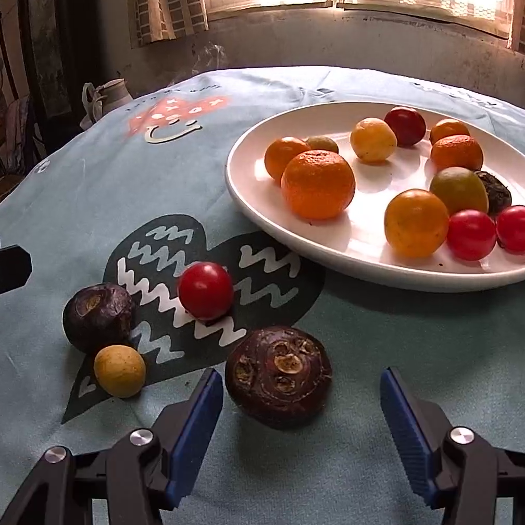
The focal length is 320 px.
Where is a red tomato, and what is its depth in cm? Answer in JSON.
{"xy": [204, 285], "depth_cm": 15.1}
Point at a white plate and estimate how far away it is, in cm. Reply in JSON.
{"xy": [349, 242], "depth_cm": 18.5}
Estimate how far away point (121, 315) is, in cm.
14.7
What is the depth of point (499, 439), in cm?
10.3
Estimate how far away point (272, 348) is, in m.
0.126
